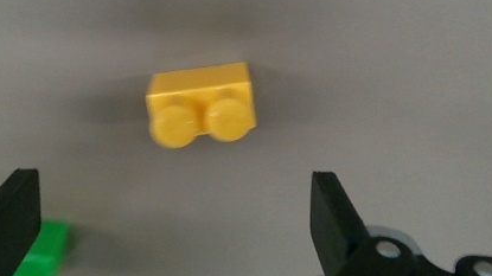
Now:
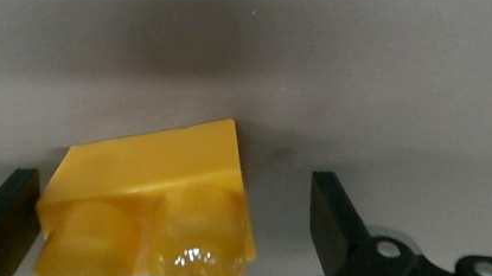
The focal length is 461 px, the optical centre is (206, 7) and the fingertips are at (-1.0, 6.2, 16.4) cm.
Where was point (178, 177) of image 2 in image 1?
[216, 85]
